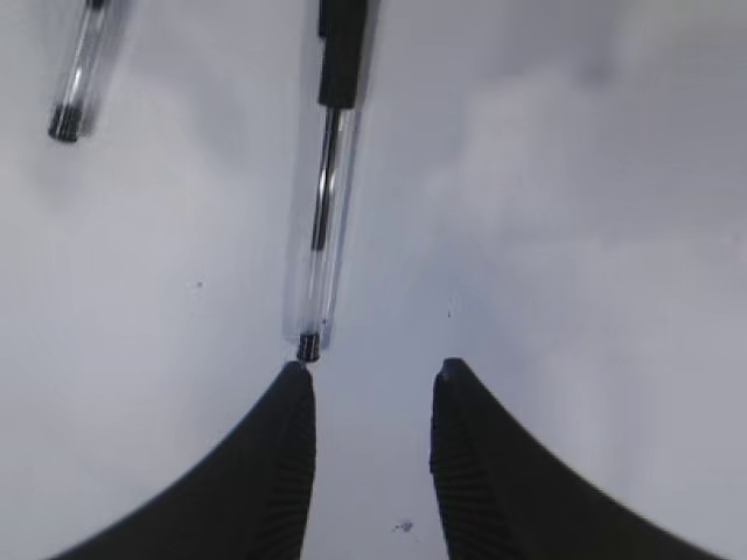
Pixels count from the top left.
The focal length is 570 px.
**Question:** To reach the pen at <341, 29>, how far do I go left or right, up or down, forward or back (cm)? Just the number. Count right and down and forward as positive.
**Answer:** -0.6, -6.5, 6.2

